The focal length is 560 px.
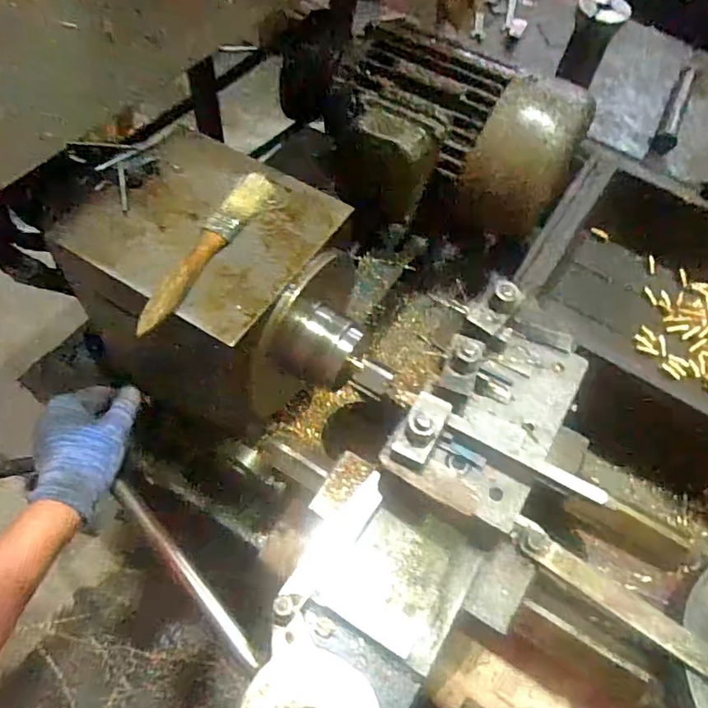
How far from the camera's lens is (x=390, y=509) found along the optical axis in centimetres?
44.5

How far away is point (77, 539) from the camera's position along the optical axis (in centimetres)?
125.4

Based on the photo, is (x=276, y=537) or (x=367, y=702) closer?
(x=367, y=702)

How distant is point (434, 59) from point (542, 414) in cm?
40.4

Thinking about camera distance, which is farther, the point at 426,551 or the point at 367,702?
the point at 426,551

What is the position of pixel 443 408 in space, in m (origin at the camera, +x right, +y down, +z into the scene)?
(0.066, 0.042, 0.419)

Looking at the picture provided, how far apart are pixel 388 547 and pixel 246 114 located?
204.9 cm

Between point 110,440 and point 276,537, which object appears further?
point 276,537

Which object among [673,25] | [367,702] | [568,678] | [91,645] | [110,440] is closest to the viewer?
[367,702]

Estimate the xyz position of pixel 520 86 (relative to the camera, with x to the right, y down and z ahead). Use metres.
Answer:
(0.172, -0.276, 0.597)

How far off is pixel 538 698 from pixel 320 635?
0.243 m

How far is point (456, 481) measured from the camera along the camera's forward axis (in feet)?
1.363

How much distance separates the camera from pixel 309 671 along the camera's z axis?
1.249ft

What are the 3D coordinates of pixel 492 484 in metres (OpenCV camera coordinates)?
(0.106, 0.101, 0.430)

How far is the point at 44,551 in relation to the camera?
15.15 inches

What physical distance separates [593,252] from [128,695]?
1.190m

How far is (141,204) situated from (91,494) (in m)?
0.228

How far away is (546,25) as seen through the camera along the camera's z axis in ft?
3.070

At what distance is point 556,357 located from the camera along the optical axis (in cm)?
49.7

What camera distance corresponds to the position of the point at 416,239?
2.341ft

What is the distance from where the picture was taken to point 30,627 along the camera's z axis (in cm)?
114.1

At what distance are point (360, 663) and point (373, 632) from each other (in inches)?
0.98

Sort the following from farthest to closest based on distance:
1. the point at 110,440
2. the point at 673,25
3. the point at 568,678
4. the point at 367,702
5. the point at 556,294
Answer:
the point at 673,25, the point at 556,294, the point at 568,678, the point at 110,440, the point at 367,702
